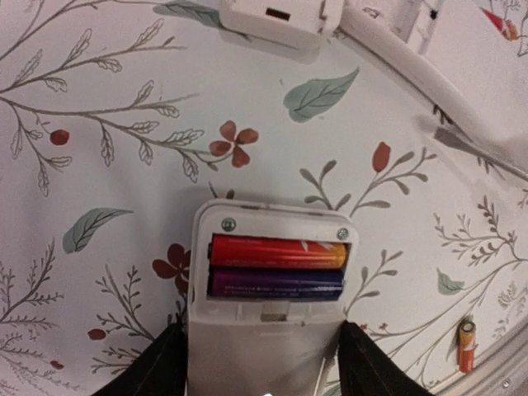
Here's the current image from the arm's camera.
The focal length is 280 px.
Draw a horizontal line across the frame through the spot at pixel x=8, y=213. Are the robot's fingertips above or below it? In the frame, the robot's fingertips are below the spot at pixel x=8, y=213.
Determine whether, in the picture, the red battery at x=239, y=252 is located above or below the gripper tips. In the picture, the red battery at x=239, y=252 is above the gripper tips.
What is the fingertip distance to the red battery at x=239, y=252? Around 3.9 centimetres to the red battery at x=239, y=252.
